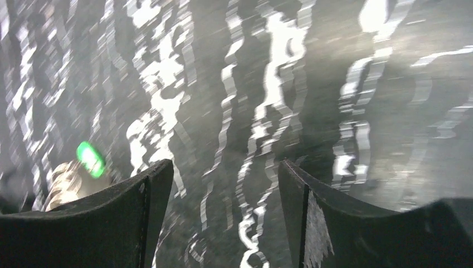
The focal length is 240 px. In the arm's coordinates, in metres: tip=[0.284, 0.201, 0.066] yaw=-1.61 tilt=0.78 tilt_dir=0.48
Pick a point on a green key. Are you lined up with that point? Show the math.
Green key: pixel (91, 159)
Going straight down, the gripper lands at: (255, 145)
Gap right in the image ≈ -0.203 m
Gap up in the image ≈ -0.038 m
Image right, in the arm's axes = (cos(yaw), sin(yaw)) = (cos(-1.61), sin(-1.61)) = (-0.039, -0.999)
Image up, in the arm's axes = (-sin(yaw), cos(yaw)) = (0.999, -0.039)
Move = gap right × image right + gap up × image up = -0.203 × (-0.039, -0.999) + (-0.038) × (0.999, -0.039) = (-0.030, 0.204) m
Target = tip + move = (0.284, 0.201) + (-0.030, 0.204) = (0.254, 0.405) m
Length of the move = √((-0.030)² + 0.204²) = 0.206 m
Lined up (within 0.02 m)? 0.206 ≥ 0.02, so no
